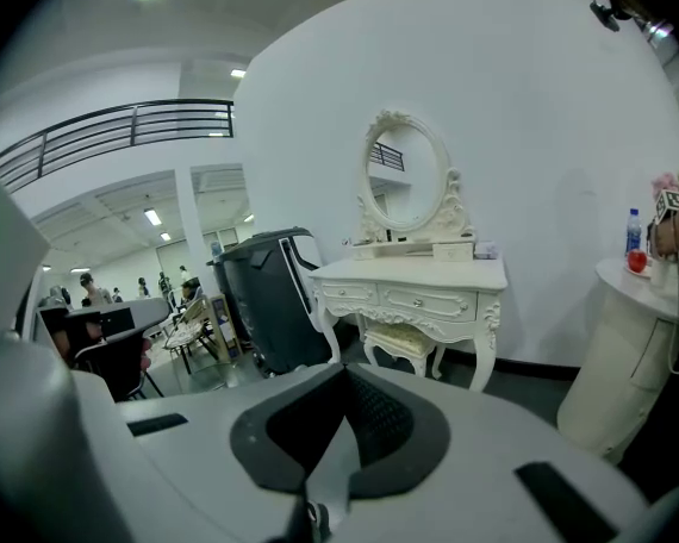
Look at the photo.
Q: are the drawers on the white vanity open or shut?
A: the vanity's drawers are shut.
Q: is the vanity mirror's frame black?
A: no, the frame is a creamy white.
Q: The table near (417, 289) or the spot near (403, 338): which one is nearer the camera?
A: table
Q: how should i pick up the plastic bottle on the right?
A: grip it gently around the middle and lift it straight up so you don't squash it or knock the things next to it.
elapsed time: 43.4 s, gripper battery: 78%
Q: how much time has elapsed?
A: 43.4 s
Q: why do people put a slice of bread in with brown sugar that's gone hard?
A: the sugar soaks up moisture from the bread and goes soft again.
